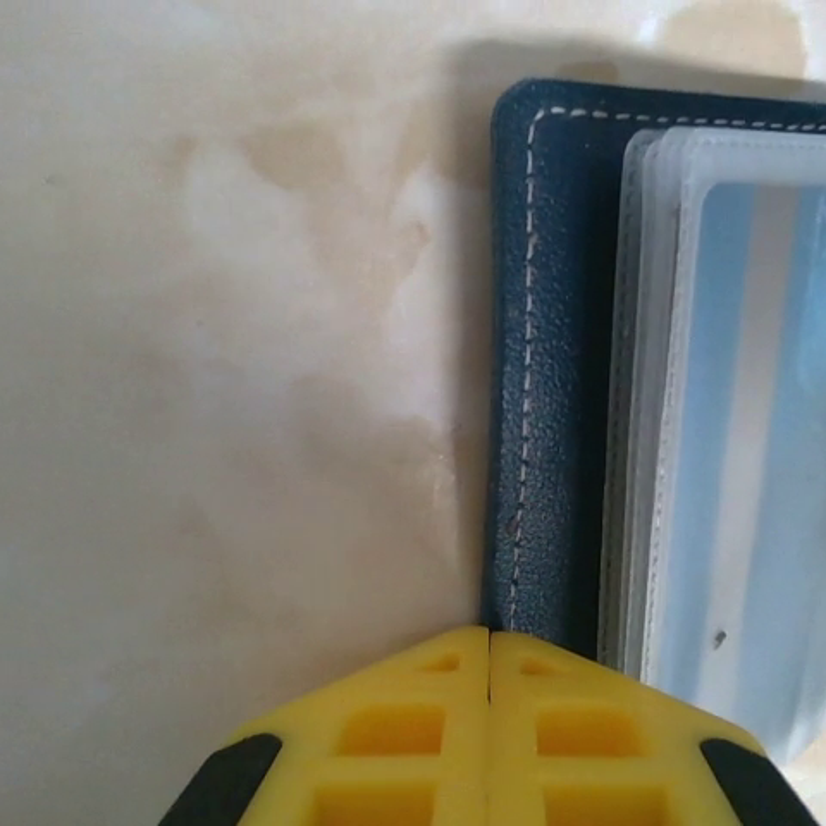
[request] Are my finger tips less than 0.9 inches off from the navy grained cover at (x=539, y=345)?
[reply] No.
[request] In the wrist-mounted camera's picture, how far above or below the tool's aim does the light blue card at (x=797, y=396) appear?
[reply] Looks like 1.4 inches up.
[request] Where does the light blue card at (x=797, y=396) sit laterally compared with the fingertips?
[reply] 1.6 inches right, roughly.
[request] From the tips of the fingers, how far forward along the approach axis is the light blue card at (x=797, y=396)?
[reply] Something like 0.5 inches.
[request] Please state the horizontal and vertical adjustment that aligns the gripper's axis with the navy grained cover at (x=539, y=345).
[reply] It's 0.2 inches right and 1.7 inches up.
